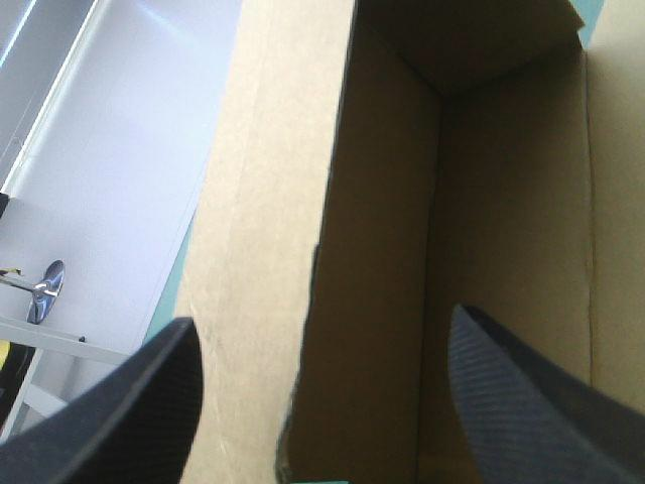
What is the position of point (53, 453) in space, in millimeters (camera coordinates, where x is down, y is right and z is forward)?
(31, -35, 66)

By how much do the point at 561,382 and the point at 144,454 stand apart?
0.07m

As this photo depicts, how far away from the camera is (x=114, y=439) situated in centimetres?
7.4

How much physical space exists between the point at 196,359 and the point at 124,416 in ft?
0.12

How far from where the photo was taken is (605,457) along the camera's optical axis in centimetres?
6.1

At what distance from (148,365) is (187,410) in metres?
0.02

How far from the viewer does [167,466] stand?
0.317 ft

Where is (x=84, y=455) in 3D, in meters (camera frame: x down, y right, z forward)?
(0.031, -0.031, 0.066)

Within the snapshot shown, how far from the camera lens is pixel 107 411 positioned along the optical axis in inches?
3.05

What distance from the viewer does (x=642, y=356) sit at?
206mm

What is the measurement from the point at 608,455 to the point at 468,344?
0.143 ft

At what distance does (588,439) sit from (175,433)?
7.4 cm

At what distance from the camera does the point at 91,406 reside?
3.12 inches

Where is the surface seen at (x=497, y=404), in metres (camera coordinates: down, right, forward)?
(0.034, 0.033, 0.092)

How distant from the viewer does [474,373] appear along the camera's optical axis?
0.10 meters

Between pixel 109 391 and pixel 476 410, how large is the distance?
7.0 cm

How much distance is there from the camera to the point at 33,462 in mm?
64

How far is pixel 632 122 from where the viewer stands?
249mm
